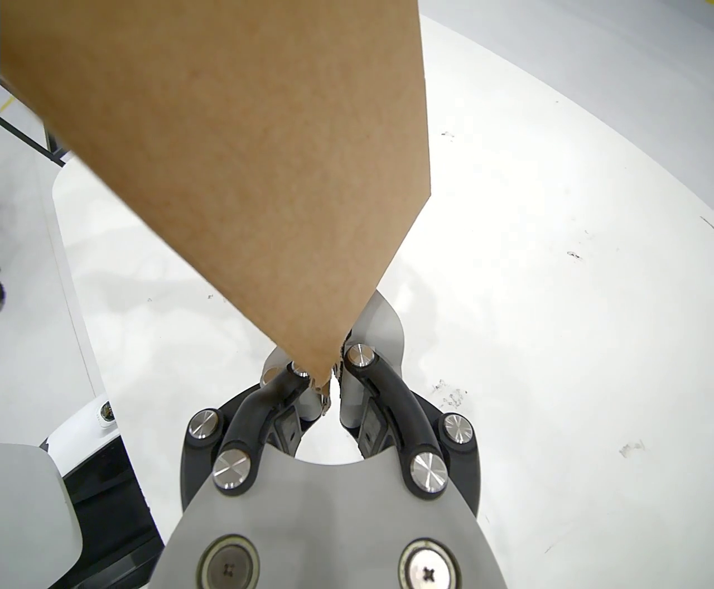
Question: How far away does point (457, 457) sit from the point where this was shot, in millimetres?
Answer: roughly 68 mm

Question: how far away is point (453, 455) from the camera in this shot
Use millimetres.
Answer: roughly 68 mm

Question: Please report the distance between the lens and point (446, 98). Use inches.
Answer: roughly 11.5 in

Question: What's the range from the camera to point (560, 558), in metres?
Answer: roughly 0.176 m

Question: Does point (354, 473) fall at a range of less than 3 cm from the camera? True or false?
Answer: false

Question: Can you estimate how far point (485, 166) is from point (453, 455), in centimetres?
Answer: roughly 28.9 cm

